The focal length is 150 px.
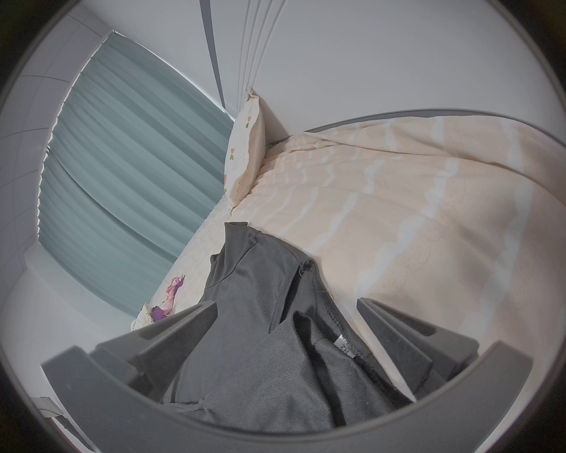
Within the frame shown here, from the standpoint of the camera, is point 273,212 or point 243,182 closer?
point 273,212

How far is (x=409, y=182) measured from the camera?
12.1 cm

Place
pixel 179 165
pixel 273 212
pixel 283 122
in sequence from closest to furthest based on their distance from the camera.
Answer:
pixel 273 212 → pixel 283 122 → pixel 179 165

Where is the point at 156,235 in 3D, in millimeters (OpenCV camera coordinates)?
(-1386, 95, 1389)

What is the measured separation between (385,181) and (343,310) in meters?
0.136

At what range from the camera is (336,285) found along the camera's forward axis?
0.125 meters

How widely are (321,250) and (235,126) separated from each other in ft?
1.838

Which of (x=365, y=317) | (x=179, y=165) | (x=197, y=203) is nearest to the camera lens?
(x=365, y=317)

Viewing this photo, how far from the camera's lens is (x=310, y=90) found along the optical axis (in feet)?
0.755

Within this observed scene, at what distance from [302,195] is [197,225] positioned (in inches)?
61.76

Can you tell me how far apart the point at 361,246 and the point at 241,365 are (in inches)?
6.98

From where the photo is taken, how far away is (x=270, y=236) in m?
0.238

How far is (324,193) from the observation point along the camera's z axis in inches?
8.58

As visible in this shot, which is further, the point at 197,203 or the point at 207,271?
the point at 197,203

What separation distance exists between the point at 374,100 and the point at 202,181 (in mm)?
1547

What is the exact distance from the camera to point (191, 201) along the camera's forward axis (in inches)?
55.28

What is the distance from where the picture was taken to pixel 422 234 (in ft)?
0.297

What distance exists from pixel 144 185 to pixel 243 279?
1.687 m

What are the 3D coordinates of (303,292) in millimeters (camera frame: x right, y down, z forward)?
(21, 63, 140)

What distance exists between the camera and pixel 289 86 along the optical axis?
10.29 inches

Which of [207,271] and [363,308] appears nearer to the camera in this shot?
[363,308]

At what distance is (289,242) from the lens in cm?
21.1

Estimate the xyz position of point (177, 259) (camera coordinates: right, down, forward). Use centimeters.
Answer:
(-91.5, 29.0, 116.6)
